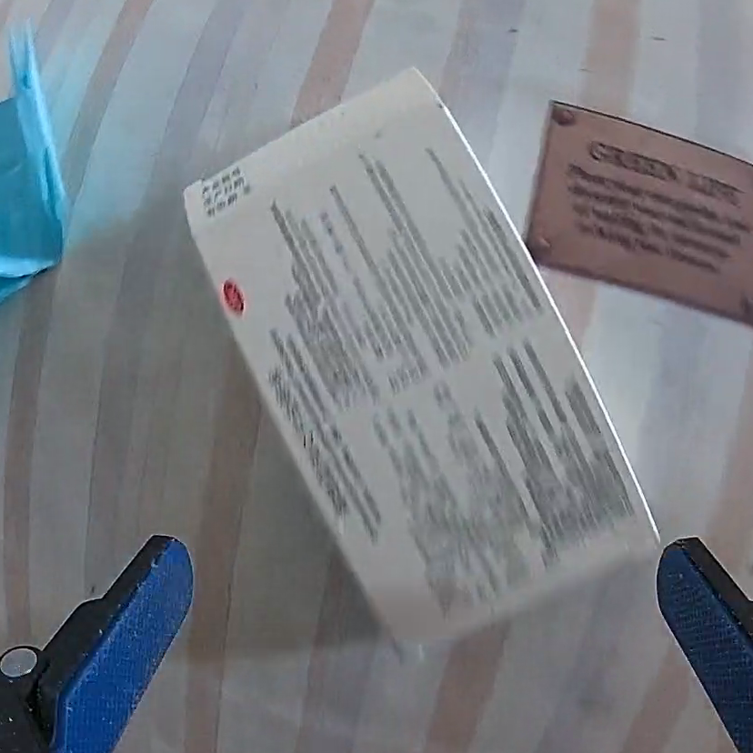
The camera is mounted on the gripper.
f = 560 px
[INFO] the white box grip opening: 7.2 cm
